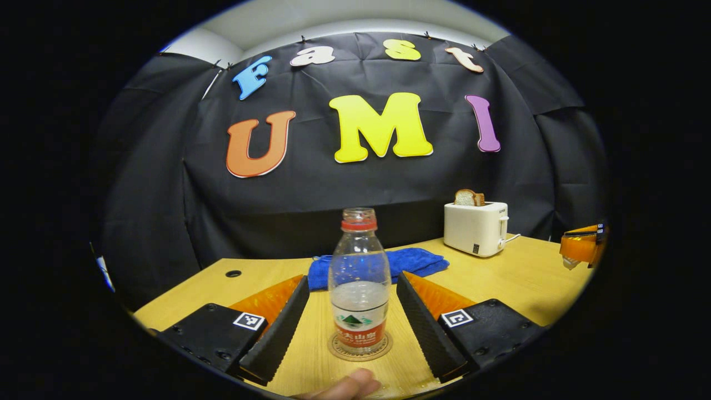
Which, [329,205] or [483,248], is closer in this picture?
[483,248]

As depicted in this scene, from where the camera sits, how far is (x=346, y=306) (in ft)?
0.444

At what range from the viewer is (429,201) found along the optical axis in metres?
0.555

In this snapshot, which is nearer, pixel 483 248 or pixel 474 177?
pixel 483 248

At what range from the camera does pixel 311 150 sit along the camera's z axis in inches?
20.64

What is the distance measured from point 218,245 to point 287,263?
318 mm

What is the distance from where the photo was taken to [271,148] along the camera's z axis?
1.707 ft

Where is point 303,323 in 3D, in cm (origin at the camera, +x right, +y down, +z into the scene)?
(-8.1, 21.9, 21.6)

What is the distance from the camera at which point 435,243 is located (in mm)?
546

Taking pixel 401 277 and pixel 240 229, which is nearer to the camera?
pixel 401 277

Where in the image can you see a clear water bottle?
[359, 278]

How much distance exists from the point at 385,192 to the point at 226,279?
0.556 meters

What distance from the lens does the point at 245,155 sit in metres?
0.516

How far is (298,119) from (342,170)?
0.262 meters

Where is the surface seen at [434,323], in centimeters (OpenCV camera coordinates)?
(4.3, 7.3, 6.7)

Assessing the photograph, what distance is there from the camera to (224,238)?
0.526 metres

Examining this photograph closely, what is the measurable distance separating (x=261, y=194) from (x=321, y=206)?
0.206m

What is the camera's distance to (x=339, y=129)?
0.526 metres

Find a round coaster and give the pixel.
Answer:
(338,352)
